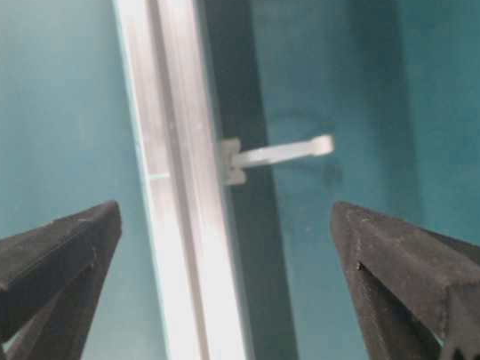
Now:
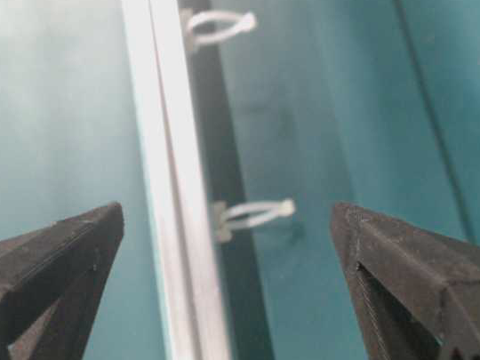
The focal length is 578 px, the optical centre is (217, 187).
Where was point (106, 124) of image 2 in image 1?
[71, 7]
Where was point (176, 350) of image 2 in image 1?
[178, 341]
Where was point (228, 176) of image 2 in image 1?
[242, 91]
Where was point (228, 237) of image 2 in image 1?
[242, 180]
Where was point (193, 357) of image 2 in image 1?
[200, 352]
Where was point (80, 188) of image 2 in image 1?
[41, 102]
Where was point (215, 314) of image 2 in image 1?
[228, 300]
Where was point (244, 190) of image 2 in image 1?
[264, 112]
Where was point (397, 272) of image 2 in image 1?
on the gripper
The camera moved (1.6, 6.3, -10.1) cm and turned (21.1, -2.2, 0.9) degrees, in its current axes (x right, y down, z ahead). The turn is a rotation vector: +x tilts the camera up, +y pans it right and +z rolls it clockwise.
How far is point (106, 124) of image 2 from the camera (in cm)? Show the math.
In image 1: (71, 7)
Lens distortion: small
Without the rotation = (71, 7) rotated by (-21.1, 2.2, -0.9) degrees = (99, 228)
Parallax in y = 228 − 124 = 104 px
Pixels from centre = 228 − 187 = 41 px
Depth = (focal length × move down − pixels from centre × move ahead) / parallax = (578 × 6.3 − 41 × (-10.1)) / 104 = (3641.4 − (-414.1)) / 104 = 4055.5 / 104 = 39.0 cm
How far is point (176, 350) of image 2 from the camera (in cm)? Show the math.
In image 1: (178, 341)
Lens distortion: small
Without the rotation = (178, 341) rotated by (-21.1, 2.2, -0.9) degrees = (200, 607)
Parallax in y = 607 − 350 = 257 px
Pixels from centre = 607 − 187 = 420 px
Depth = (focal length × move down − pixels from centre × move ahead) / parallax = (578 × 6.3 − 420 × (-10.1)) / 257 = (3641.4 − (-4242)) / 257 = 7883.4 / 257 = 30.7 cm
